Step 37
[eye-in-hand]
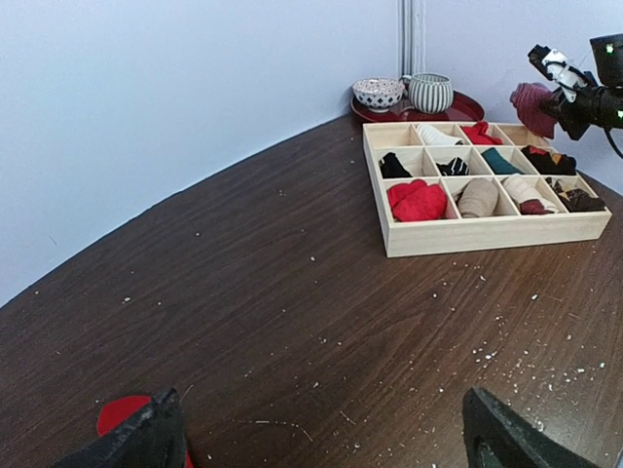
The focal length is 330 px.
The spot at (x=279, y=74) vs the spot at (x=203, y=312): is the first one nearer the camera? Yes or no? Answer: no
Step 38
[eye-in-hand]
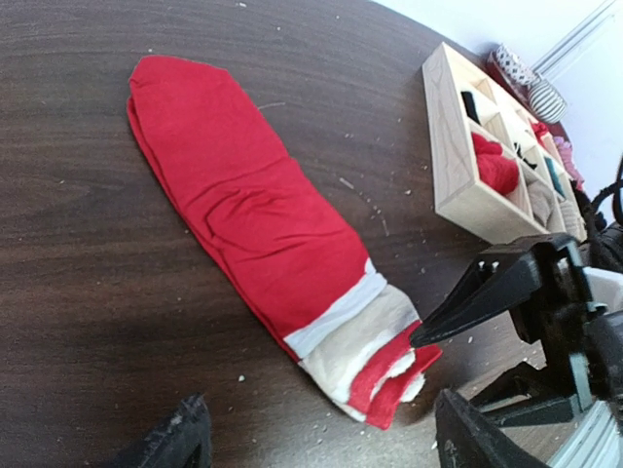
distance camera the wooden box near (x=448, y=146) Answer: 11.3 inches
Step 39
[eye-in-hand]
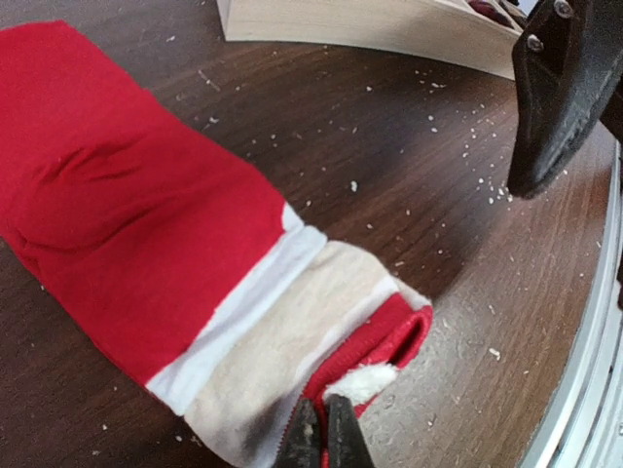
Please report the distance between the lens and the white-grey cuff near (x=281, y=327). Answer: 3.8 inches
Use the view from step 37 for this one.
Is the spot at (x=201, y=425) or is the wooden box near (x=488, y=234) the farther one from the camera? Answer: the wooden box near (x=488, y=234)
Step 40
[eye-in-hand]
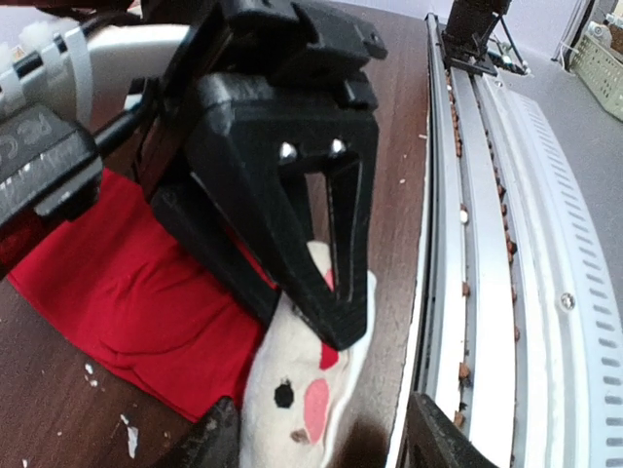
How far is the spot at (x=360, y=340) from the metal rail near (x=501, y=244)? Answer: 4.4 inches
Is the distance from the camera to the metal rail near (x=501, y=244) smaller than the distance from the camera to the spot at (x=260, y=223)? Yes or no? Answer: no
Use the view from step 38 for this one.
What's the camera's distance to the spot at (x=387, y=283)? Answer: 8.6 inches
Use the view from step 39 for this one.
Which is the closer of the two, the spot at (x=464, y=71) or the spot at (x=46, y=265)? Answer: the spot at (x=46, y=265)
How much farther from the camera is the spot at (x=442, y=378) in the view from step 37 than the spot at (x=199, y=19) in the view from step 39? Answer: 4.6 inches
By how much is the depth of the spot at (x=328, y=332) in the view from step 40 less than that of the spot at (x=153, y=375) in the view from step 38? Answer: 1.4 inches
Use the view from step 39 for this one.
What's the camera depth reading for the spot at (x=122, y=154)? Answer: 4.2 inches
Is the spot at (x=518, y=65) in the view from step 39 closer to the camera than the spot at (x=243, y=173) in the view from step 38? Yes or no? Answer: yes
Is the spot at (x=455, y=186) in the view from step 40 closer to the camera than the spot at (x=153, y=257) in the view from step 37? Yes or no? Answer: yes
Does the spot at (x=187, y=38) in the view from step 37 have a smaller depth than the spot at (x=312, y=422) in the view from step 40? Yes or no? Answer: no
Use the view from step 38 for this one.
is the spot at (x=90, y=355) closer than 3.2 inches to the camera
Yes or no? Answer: no
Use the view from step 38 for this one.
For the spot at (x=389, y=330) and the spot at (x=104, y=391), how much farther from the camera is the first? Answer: 2.6 inches
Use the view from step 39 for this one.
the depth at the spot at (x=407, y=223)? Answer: 5.7 inches
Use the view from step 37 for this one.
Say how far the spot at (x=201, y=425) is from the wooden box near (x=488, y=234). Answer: 14.9 inches
